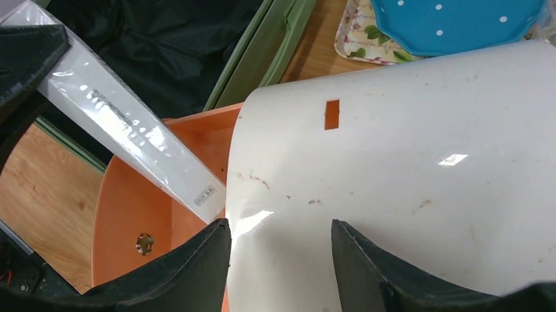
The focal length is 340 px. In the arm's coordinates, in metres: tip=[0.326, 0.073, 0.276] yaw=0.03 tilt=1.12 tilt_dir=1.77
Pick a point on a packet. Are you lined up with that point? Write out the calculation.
Packet: pixel (129, 133)
Going straight down, the gripper lands at: (282, 229)
Offset right in the image ~ -0.092 m
Offset up in the image ~ 0.059 m
Image right, in the arm's axes = (cos(yaw), sin(yaw)) = (cos(0.03), sin(0.03)) = (1.000, 0.030)
Image up, in the arm's axes = (-sin(yaw), cos(yaw)) = (-0.030, 1.000)
Move = offset right * image right + offset up * image up = -0.092 * (1.000, 0.030) + 0.059 * (-0.030, 1.000) = (-0.094, 0.056) m
Target = tip + move = (0.326, 0.073) + (-0.094, 0.056) = (0.232, 0.129) m
Distance to move = sqrt((-0.094)**2 + 0.056**2) = 0.109 m
Lined up (within 0.02 m)? 0.109 >= 0.02, so no
